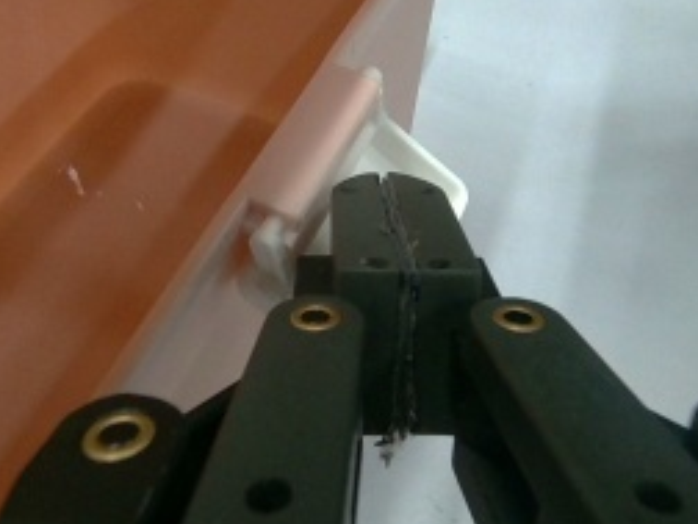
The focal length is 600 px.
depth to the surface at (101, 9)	24.6 cm
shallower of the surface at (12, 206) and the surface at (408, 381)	the surface at (408, 381)
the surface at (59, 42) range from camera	24.1 cm
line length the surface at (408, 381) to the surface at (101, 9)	23.3 cm
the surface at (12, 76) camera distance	22.8 cm
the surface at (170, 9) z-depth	24.1 cm
